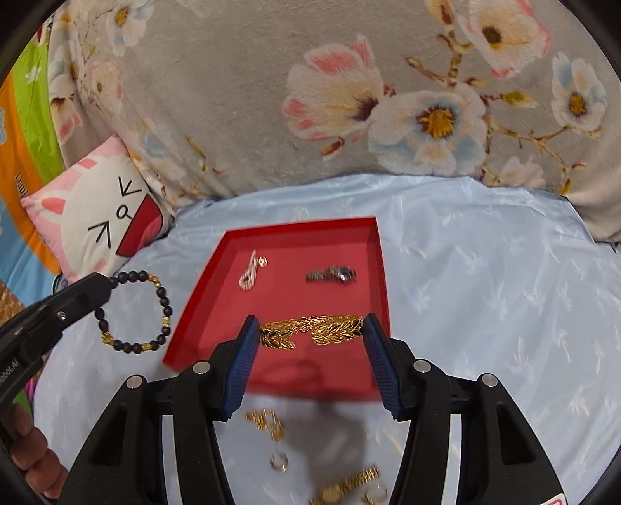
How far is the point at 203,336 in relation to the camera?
291 millimetres

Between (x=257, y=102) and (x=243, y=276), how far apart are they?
0.300 m

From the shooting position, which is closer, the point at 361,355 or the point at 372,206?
the point at 361,355

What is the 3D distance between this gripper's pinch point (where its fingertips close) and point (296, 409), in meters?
0.138

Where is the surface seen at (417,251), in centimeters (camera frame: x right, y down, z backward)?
(15.2, -1.4, -32.5)

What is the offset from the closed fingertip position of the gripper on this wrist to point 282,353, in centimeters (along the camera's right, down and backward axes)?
(-3.5, 6.9, -13.1)

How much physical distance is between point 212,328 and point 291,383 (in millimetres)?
138

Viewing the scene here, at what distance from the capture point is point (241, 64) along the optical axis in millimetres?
283

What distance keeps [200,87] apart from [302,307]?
0.426 meters

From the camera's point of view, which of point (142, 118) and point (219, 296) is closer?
point (219, 296)

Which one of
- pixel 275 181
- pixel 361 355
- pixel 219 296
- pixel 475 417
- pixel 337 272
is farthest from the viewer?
pixel 275 181

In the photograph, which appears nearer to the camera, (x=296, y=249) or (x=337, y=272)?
(x=337, y=272)

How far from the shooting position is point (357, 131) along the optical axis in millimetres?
368

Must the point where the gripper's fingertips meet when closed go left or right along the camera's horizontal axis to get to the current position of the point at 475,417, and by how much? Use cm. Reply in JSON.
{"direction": "right", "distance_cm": 5.3}

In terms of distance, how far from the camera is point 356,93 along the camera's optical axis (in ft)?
1.007

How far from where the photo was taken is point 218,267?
0.350 m

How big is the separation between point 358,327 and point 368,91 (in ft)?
1.162

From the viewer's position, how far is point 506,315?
0.214m

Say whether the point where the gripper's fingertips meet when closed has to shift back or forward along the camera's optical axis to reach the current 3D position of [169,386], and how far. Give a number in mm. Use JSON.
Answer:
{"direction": "back", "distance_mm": 61}

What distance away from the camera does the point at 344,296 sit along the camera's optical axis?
302mm

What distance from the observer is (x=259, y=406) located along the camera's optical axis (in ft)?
0.705

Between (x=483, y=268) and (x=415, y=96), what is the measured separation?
276 millimetres

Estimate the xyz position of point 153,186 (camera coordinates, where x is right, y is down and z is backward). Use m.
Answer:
(-0.452, -0.213, -0.550)

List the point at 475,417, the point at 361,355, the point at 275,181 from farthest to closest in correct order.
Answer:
the point at 275,181 > the point at 361,355 > the point at 475,417

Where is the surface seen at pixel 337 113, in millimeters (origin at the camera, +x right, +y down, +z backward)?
(42, -246, -346)

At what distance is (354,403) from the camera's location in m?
0.204

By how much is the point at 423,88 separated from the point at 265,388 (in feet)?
1.505
